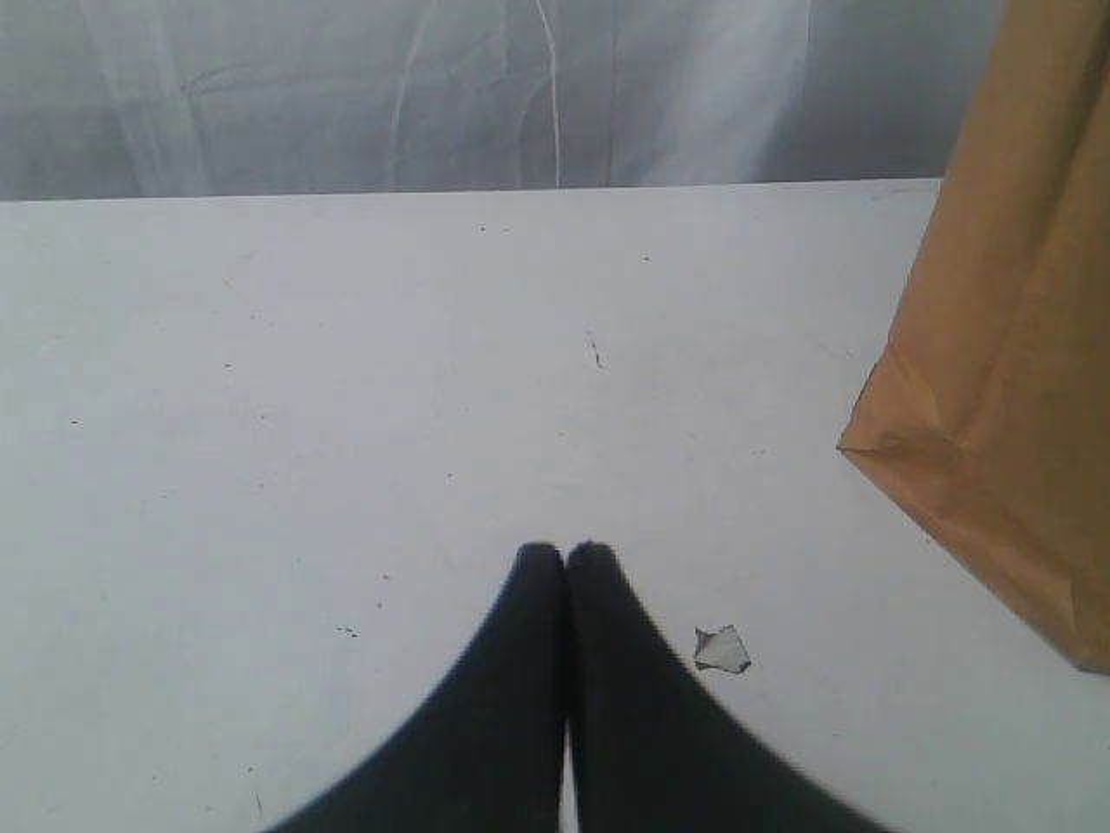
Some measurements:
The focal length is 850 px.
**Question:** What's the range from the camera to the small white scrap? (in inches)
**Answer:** 12.4

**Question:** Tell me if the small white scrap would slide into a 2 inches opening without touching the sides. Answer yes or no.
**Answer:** yes

